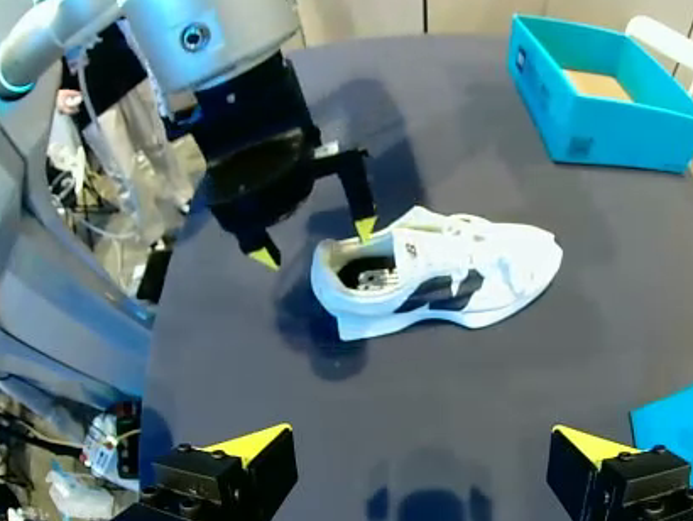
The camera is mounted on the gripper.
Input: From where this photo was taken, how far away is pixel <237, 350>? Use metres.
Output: 0.441m.
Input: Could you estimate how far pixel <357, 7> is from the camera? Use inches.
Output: 61.6in.
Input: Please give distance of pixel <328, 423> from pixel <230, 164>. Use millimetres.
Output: 290mm.
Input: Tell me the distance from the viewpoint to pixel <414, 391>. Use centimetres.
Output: 36.6cm.
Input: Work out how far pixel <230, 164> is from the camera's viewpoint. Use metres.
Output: 0.210m.
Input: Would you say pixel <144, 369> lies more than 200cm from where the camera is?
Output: No.
